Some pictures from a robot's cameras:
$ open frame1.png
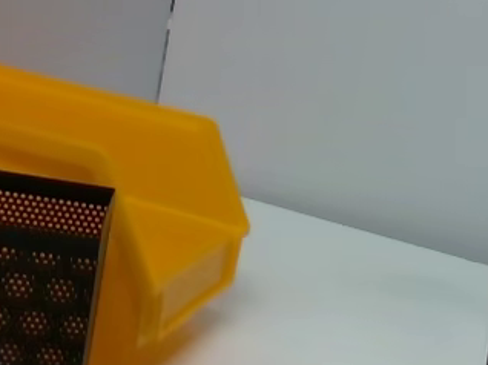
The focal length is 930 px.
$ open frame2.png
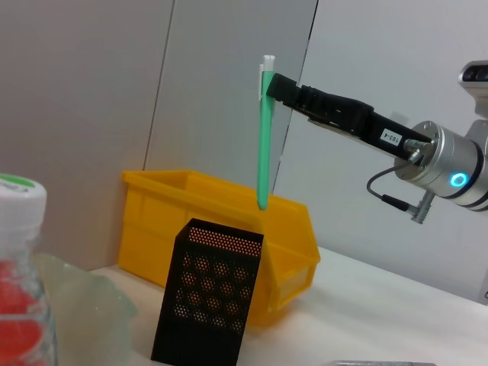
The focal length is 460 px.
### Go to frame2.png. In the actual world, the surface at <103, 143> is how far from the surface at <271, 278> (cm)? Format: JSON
{"estimate_cm": 23.2}

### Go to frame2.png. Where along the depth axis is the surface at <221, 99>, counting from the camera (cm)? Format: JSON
{"estimate_cm": 68.4}

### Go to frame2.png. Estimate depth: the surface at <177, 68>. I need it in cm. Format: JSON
{"estimate_cm": 57.9}

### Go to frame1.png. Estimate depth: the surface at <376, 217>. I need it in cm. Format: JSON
{"estimate_cm": 87.7}

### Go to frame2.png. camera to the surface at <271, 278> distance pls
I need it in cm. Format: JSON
{"estimate_cm": 45.8}

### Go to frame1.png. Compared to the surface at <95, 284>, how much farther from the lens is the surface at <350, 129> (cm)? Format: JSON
{"estimate_cm": 50.3}

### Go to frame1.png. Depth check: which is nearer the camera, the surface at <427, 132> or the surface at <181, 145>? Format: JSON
{"estimate": "surface at <181, 145>"}

